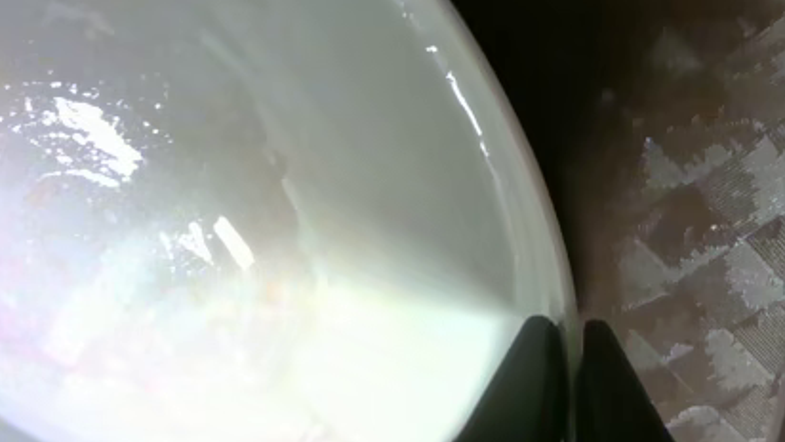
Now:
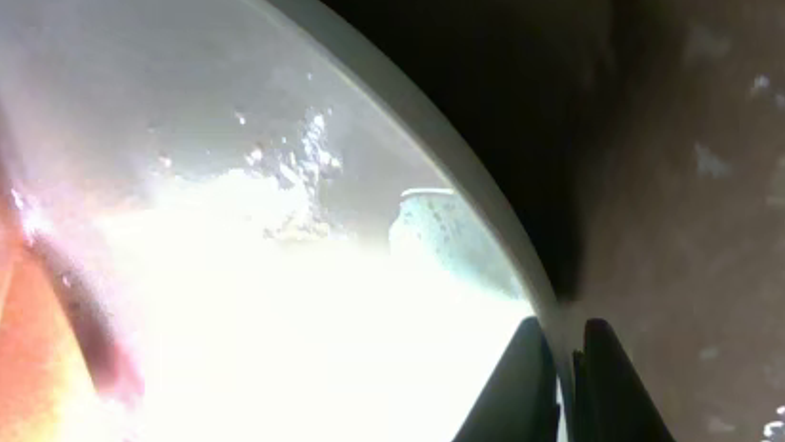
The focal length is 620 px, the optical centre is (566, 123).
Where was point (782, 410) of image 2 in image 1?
hidden
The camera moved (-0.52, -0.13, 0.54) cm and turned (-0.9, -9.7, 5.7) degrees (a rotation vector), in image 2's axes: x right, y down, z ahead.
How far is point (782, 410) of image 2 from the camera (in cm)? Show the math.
Same point in image 1: hidden, so can't triangulate
Depth by eye ≈ 10.5 cm
